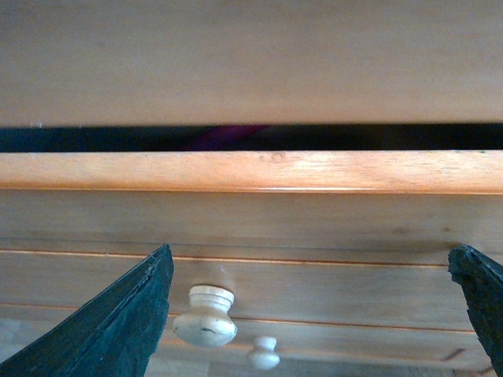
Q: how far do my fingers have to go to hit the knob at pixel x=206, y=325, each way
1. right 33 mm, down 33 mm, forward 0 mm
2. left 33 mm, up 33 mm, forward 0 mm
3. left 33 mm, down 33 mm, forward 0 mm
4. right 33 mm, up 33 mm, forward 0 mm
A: 3
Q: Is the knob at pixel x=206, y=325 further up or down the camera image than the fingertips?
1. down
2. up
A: 1
